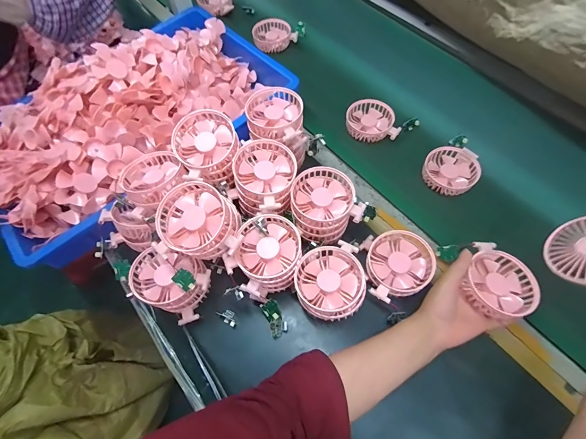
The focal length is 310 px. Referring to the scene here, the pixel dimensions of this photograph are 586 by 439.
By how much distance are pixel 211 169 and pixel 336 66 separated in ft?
1.566

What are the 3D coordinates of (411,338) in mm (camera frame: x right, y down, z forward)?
(150, 153, 391)

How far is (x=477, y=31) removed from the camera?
691 millimetres

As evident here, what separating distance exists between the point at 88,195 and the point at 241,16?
0.651 metres

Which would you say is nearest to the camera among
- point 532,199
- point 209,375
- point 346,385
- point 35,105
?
point 346,385

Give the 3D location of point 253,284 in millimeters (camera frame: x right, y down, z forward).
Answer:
(-55, 90, 420)

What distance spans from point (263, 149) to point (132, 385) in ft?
2.760

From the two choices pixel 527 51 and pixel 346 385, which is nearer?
pixel 346 385

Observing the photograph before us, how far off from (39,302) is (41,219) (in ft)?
4.287

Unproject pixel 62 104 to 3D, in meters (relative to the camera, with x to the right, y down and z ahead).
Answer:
(-0.388, -0.193, 0.516)

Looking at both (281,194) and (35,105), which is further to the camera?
(35,105)

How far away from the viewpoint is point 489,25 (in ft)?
2.189

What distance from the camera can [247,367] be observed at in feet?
1.487

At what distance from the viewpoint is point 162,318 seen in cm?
48.2

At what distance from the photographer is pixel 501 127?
0.785m

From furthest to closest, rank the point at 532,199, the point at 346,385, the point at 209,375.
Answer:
the point at 532,199 > the point at 209,375 > the point at 346,385

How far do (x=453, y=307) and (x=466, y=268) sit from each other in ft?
0.176

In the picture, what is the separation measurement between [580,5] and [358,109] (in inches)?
16.08

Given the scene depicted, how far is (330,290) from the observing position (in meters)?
0.408

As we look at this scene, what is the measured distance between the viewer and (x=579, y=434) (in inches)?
12.30

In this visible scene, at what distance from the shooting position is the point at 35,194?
47.5 centimetres

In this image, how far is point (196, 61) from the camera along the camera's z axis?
59.0cm

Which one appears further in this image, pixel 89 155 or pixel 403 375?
pixel 89 155
